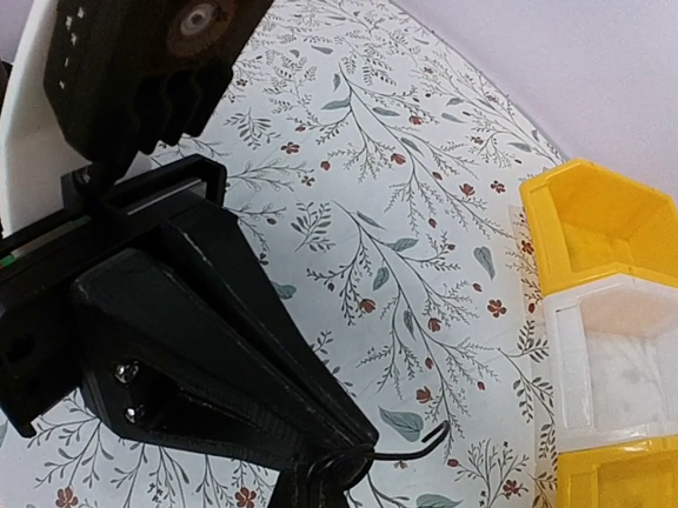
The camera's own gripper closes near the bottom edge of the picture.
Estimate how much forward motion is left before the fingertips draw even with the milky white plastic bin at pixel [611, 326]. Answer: about 17.0 centimetres
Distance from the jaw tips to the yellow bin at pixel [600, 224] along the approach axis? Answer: about 26.6 centimetres
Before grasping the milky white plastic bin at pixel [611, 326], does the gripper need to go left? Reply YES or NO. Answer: NO
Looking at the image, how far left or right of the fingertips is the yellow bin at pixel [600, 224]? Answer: right 31.1 centimetres
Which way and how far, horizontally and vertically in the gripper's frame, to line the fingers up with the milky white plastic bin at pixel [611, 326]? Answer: right 26.9 centimetres; down 6.8 centimetres
